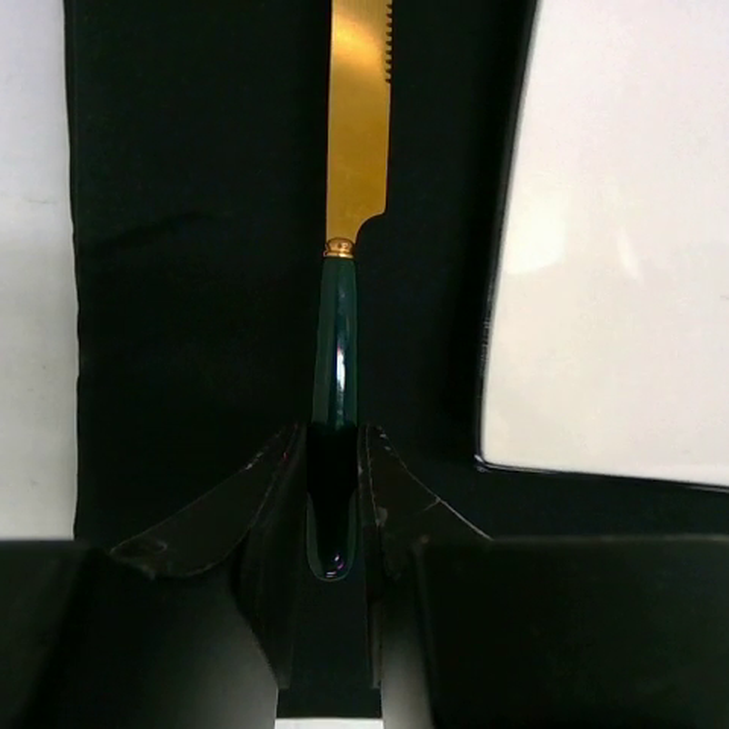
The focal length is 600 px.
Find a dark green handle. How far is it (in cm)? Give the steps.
Pixel: (333, 433)
Edges: (331, 257), (331, 579)
Span in pixels = 579 - 257 = 322 px
Actual span ~ 7.9 cm
Depth = focal length * actual span / span in pixels = 600 * 7.9 / 322 = 14.7 cm
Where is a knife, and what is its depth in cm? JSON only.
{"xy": [359, 79], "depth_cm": 13.8}
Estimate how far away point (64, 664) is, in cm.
3.2
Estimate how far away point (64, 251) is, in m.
0.172
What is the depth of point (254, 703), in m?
0.075
